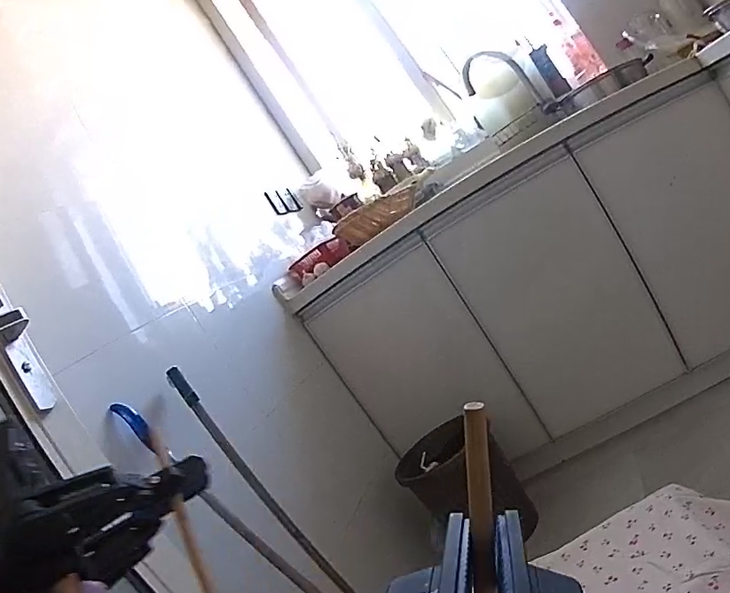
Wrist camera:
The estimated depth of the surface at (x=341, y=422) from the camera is 1.36 meters.
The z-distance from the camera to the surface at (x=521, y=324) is 1.28 meters.
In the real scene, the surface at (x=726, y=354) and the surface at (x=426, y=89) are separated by 1.32 meters, point to point.
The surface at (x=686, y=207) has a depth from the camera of 1.09 meters.
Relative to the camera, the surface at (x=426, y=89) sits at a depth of 1.85 meters.
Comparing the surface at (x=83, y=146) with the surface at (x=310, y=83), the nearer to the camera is the surface at (x=83, y=146).
